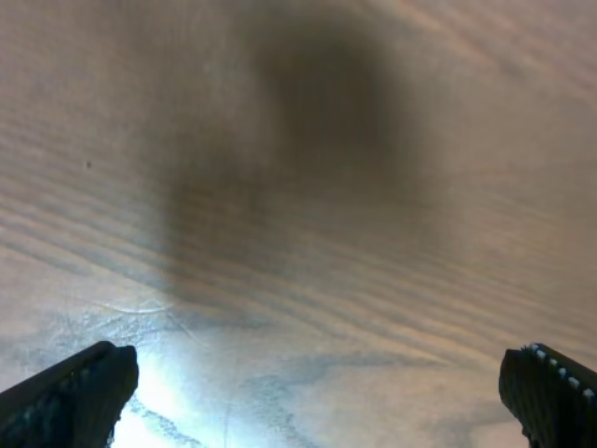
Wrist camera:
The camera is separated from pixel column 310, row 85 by 222 mm.
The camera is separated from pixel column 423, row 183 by 230 mm.
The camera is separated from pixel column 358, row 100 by 227 mm.
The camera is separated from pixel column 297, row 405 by 210 mm.
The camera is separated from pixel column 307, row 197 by 218 mm.
